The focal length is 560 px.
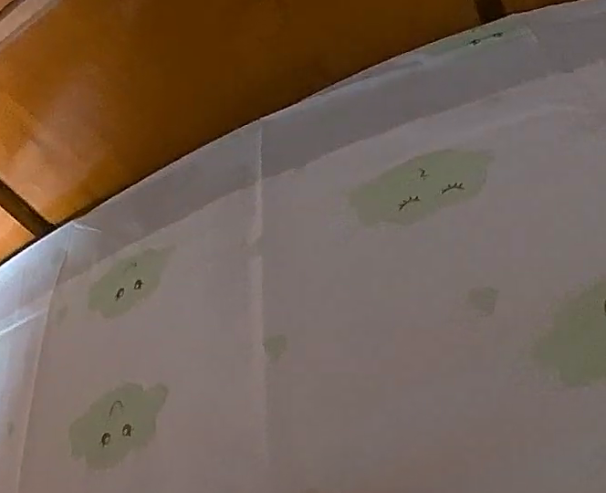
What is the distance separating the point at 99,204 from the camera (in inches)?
17.09

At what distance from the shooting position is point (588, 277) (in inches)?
7.72

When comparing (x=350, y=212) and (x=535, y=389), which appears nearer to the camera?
(x=535, y=389)

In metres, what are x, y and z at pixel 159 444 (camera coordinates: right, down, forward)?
(-0.068, 0.088, 0.241)

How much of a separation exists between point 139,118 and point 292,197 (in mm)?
153

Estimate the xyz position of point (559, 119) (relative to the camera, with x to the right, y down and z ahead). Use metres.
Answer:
(0.124, -0.069, 0.256)

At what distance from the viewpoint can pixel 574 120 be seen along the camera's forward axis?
9.89 inches

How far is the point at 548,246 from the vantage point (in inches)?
8.41

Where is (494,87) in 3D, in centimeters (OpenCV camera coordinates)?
(10.2, -9.2, 29.1)

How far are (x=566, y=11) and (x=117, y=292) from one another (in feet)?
1.082

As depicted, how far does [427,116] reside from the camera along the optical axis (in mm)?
298

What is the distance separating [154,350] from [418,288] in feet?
0.456

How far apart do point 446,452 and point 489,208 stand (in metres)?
0.112

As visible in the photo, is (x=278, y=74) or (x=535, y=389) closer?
(x=535, y=389)

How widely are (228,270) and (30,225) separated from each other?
0.835 feet

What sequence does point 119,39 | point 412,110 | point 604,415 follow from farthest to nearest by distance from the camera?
point 119,39 → point 412,110 → point 604,415

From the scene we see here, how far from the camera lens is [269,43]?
13.83 inches

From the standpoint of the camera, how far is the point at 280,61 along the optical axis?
360mm

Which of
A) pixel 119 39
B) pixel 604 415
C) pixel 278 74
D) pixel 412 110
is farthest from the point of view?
pixel 278 74

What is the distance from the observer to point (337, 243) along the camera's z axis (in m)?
0.266

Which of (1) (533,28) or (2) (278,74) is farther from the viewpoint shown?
(2) (278,74)

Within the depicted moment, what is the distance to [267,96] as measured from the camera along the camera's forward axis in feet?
1.243

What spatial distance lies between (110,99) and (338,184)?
0.186 metres
